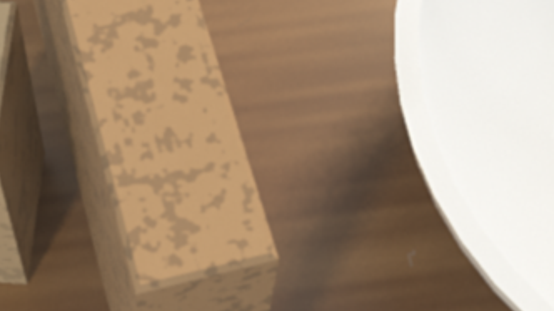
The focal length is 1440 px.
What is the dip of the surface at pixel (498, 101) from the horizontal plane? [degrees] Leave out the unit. 40
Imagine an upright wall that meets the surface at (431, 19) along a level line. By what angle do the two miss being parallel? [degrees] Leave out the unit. 25
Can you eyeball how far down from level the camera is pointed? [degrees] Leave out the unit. 65
